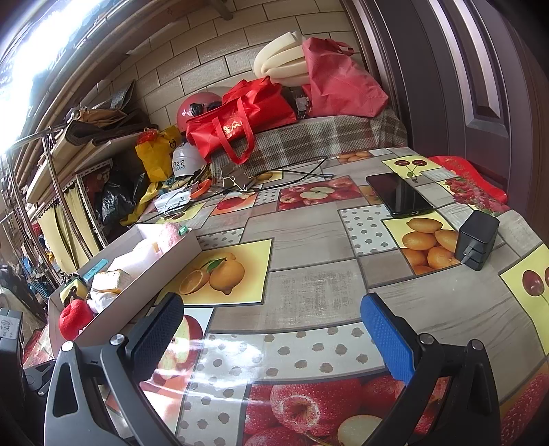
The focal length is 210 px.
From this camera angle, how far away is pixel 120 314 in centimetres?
20.7

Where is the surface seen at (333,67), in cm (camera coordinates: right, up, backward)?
(20.7, 56.0, -53.5)

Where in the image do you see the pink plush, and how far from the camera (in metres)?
(168,234), 0.301 metres

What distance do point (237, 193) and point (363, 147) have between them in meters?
0.440

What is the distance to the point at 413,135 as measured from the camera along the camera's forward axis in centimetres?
57.1

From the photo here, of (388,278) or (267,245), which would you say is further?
(267,245)

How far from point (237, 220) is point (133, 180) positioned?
0.904 metres

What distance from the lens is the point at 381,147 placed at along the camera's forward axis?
1.979 feet

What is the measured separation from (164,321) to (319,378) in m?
0.116

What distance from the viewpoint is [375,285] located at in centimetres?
18.7

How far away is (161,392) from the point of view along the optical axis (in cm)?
13.2

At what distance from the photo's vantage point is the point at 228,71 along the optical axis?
0.837 meters

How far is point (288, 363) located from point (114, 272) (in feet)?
0.820

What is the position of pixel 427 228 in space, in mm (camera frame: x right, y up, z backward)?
(208, 5, -230)

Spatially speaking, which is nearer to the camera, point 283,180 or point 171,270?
point 171,270

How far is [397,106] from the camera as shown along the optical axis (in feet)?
1.959

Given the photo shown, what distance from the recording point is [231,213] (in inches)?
17.30

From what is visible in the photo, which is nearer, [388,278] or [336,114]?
[388,278]
